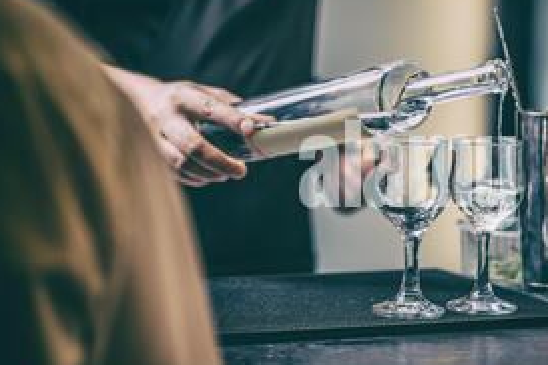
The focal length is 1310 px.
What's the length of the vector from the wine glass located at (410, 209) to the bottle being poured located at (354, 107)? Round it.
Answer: 11 cm.
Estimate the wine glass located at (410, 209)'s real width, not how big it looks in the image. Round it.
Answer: 6 cm.
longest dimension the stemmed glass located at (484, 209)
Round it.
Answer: 15 cm.
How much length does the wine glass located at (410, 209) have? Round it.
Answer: 15 cm.
